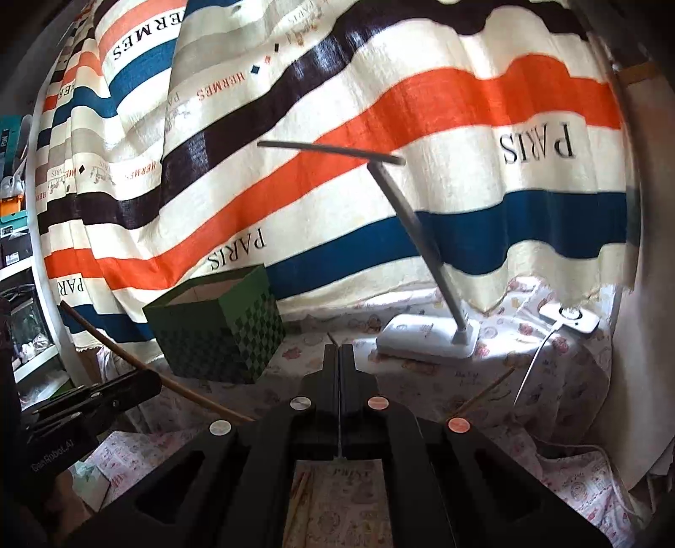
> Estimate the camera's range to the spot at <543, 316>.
It's about 11 inches away.
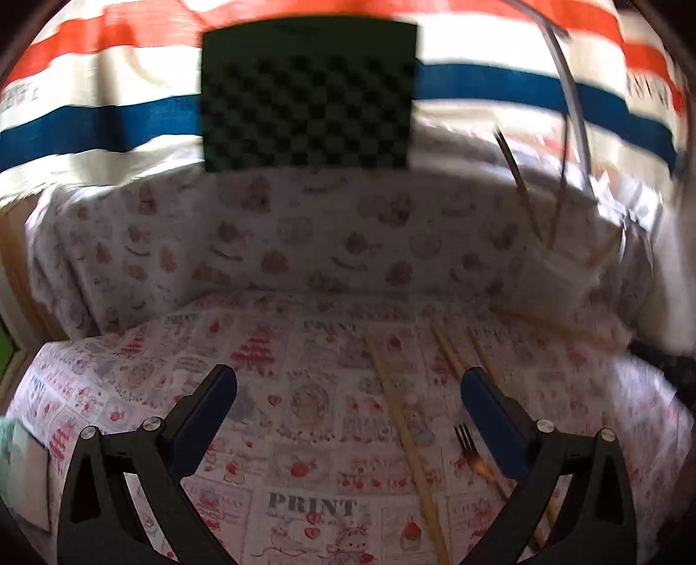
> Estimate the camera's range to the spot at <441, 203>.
It's about 9 inches away.
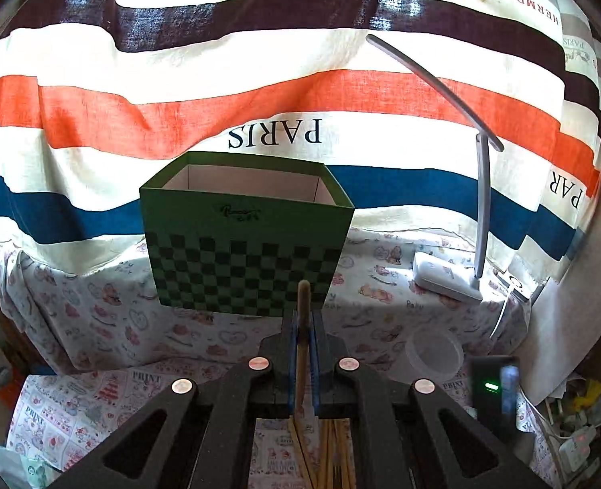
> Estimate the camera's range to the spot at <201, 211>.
It's about 7 inches away.
